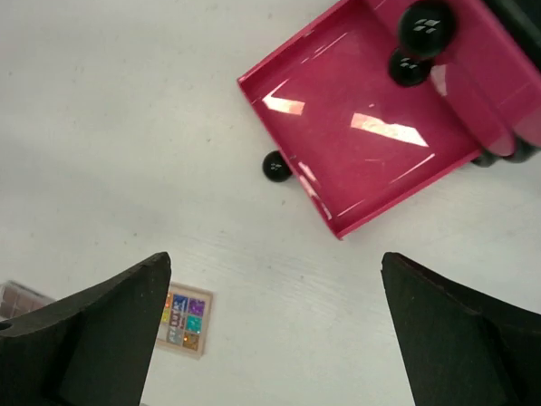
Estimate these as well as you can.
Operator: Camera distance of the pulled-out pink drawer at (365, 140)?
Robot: 332 mm.
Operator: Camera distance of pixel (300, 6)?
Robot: 346 mm.
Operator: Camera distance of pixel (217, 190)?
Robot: 372 mm.
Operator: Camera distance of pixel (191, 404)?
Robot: 390 mm.
